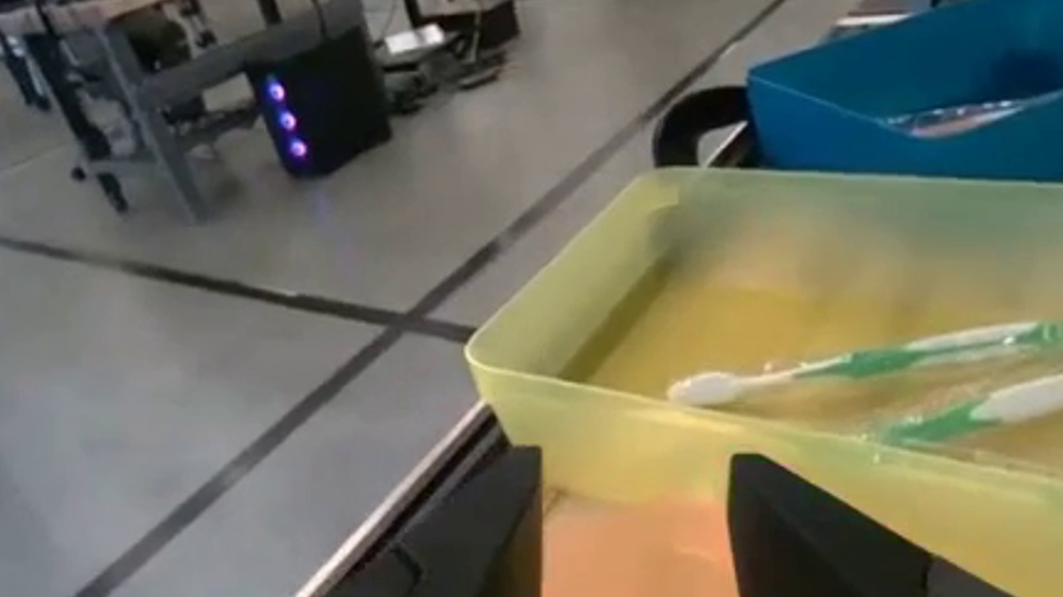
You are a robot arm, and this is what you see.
If someone at the camera is told to take the leftmost of the two, which do they pick, the computer tower seen at (319, 87) or the green-and-white toothbrush seen at (997, 341)? -> The computer tower.
Approaching the computer tower seen at (319, 87) to sweep it over to the green-and-white toothbrush seen at (997, 341): come at it from the left or right, in camera terms? -> Left.
